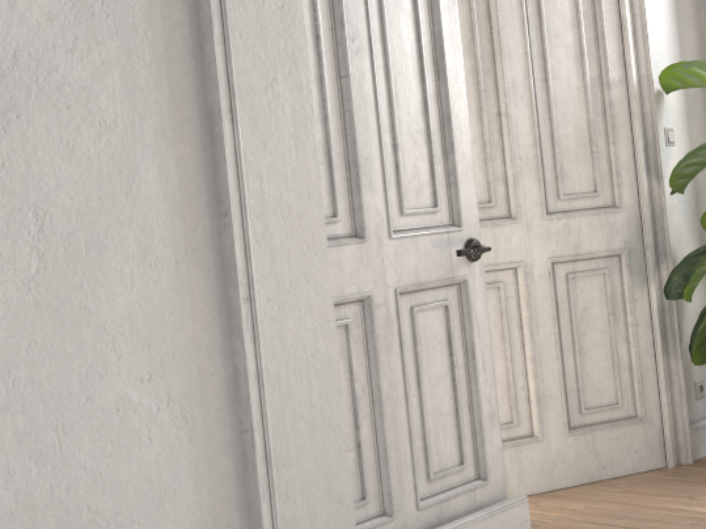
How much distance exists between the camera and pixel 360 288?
355cm

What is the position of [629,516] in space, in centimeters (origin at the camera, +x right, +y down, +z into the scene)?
(96, 88, 416)

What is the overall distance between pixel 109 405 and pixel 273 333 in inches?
22.8

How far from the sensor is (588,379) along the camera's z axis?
4715 millimetres

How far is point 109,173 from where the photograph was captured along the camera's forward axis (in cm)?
285

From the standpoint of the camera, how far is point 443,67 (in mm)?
3913

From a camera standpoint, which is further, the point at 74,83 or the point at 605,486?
the point at 605,486

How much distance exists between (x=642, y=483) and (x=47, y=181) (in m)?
2.84

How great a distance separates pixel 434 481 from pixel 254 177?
1.22 metres

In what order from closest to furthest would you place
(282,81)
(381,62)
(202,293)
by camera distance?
(202,293)
(282,81)
(381,62)

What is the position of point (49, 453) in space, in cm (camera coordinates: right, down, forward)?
(-71, 44, 269)

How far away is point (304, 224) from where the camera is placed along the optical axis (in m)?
3.35

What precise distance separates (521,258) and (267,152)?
5.28 feet

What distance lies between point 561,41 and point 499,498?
6.05 feet

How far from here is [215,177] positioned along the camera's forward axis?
10.2 ft

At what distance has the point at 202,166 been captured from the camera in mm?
3078

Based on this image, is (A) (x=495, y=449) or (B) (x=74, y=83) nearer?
(B) (x=74, y=83)

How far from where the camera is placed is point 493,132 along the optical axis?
14.9ft

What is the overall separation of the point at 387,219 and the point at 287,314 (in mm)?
550

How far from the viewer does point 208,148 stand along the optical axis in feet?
10.2

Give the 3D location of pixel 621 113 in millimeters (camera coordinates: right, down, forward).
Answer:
(1086, -615, 4769)

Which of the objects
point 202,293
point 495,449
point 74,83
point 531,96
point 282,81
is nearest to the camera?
point 74,83

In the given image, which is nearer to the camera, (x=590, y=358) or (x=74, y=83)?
(x=74, y=83)
